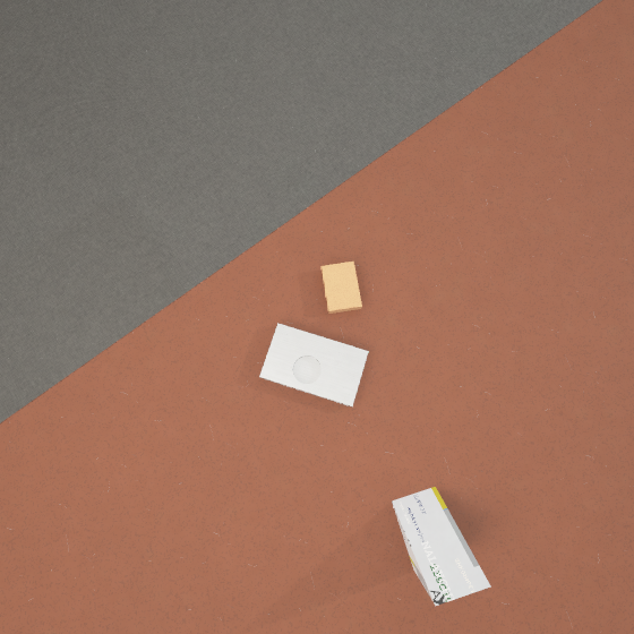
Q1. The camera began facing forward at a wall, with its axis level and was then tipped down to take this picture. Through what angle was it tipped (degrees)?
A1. 77

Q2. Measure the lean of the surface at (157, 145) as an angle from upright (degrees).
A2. 90

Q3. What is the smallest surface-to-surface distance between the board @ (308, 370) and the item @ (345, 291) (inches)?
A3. 1.1

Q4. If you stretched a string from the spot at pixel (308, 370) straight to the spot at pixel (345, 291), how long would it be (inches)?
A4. 3.7

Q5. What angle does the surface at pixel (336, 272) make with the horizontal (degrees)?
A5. 0

